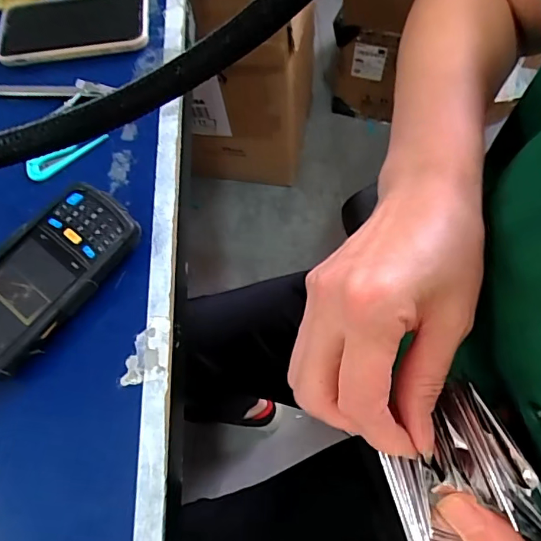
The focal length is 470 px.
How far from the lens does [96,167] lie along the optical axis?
0.416 metres

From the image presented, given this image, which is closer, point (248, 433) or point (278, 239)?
point (248, 433)

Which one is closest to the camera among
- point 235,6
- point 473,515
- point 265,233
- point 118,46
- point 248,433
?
point 473,515

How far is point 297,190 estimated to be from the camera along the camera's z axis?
50.48 inches

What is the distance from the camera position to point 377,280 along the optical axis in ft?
0.632

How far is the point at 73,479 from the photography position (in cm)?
32.1

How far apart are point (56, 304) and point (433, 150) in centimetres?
26.8

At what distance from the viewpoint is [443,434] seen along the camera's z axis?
21.8cm

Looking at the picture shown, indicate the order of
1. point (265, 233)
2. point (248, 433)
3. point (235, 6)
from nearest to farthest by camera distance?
point (235, 6) < point (248, 433) < point (265, 233)

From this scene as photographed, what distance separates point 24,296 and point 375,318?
0.271 metres

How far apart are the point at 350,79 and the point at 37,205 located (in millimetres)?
1007

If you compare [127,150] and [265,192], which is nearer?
[127,150]

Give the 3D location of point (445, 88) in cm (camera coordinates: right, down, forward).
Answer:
(9.5, -9.9, 25.6)

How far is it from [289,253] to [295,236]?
4.9 centimetres

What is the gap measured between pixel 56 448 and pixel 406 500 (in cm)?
23.8

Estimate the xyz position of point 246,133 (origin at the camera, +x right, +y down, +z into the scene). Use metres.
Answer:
(-0.055, -0.320, 1.096)

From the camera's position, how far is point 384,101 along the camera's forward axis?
126.4 centimetres

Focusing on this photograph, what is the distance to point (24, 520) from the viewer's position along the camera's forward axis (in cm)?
31.5

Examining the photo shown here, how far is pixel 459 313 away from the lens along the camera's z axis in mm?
204

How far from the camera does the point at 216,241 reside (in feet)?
4.045

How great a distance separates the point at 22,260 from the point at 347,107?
1174mm

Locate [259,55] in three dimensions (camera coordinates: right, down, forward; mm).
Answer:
(-20, -382, 832)

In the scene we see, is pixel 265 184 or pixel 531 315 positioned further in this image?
pixel 265 184
